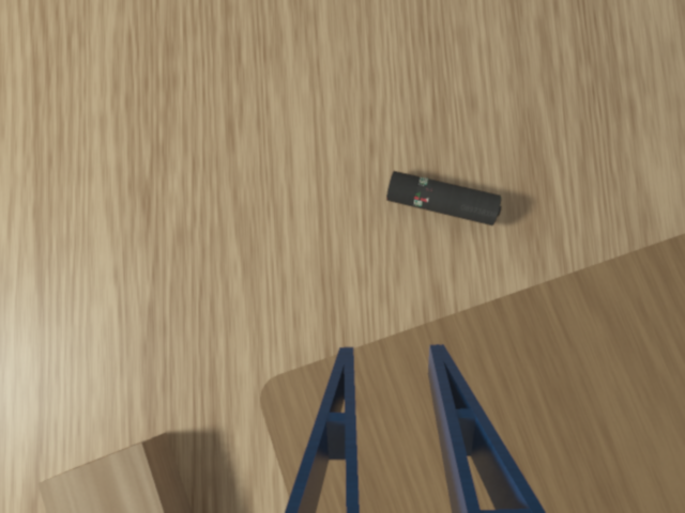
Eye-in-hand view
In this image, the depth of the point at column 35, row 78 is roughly 29.9 cm.
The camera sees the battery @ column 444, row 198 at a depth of 25.5 cm.
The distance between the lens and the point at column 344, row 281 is 26.9 cm.
